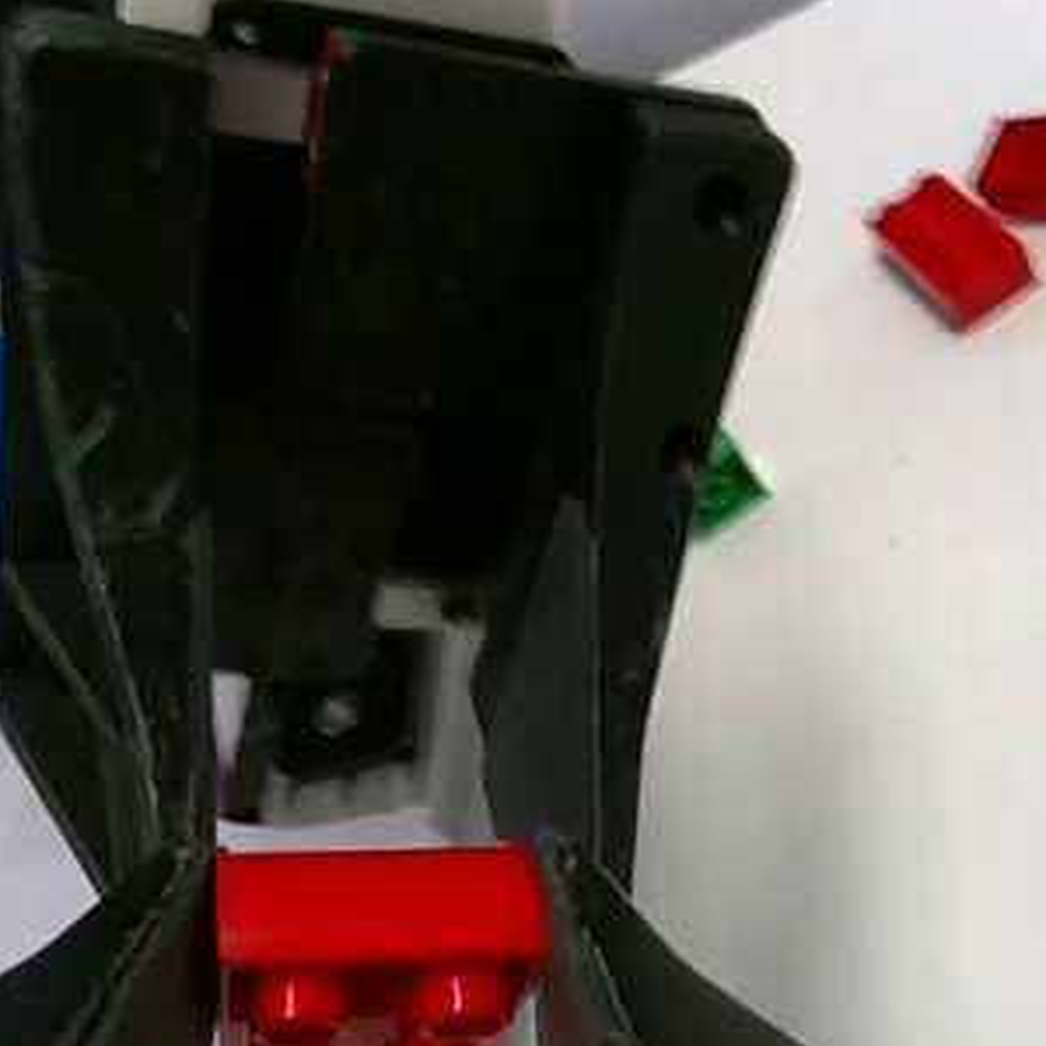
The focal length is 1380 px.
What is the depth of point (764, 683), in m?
0.471
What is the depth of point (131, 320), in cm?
16.2
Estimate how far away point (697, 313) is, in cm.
17.8
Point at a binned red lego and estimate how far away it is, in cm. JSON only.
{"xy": [942, 239], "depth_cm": 49.6}
